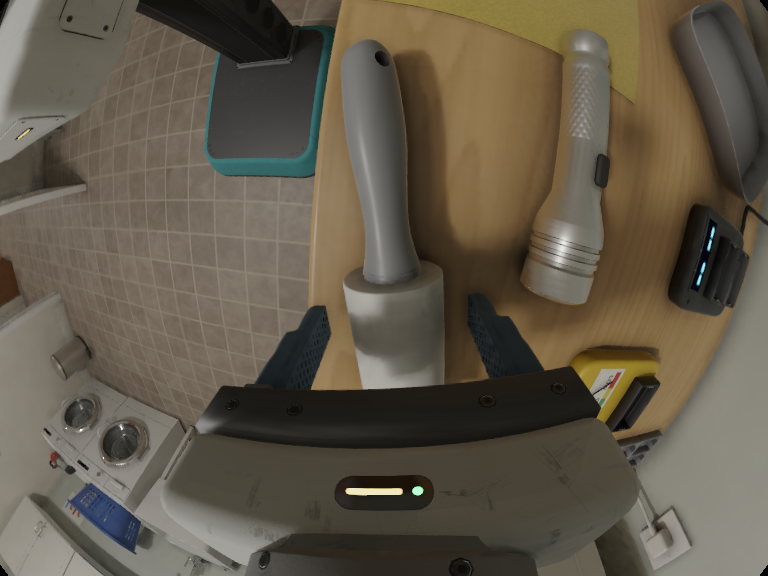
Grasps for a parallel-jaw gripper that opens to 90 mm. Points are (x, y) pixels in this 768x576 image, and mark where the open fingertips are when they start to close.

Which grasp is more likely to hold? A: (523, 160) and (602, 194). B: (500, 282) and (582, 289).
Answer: A

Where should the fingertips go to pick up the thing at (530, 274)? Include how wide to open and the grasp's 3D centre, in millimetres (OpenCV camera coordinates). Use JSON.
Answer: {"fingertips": [[508, 168], [616, 140]], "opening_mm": 87, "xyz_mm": [109, -80, 130]}

